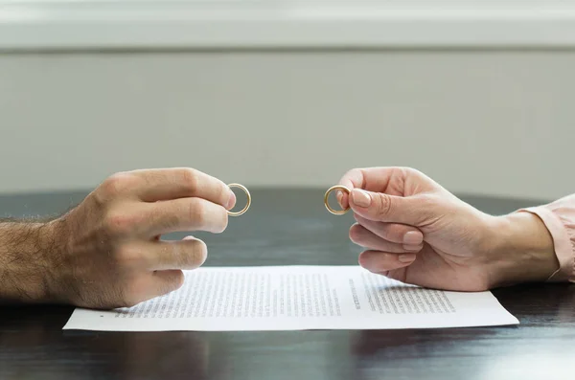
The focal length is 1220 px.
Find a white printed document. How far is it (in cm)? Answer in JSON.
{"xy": [298, 304], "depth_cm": 81.2}
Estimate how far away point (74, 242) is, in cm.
80.5
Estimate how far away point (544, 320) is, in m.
0.78
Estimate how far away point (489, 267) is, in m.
0.85
